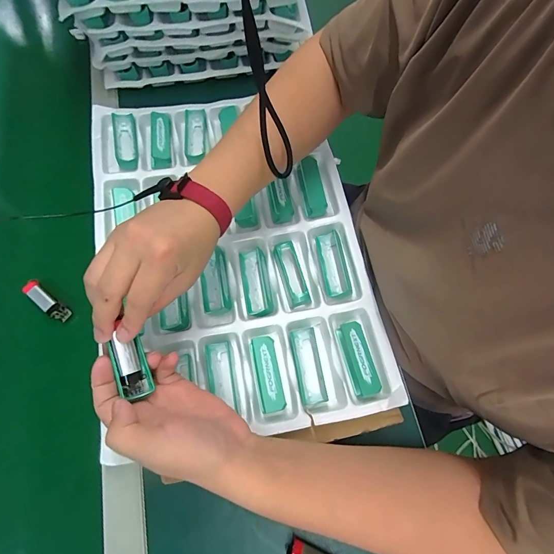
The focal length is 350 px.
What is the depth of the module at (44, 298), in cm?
42.2
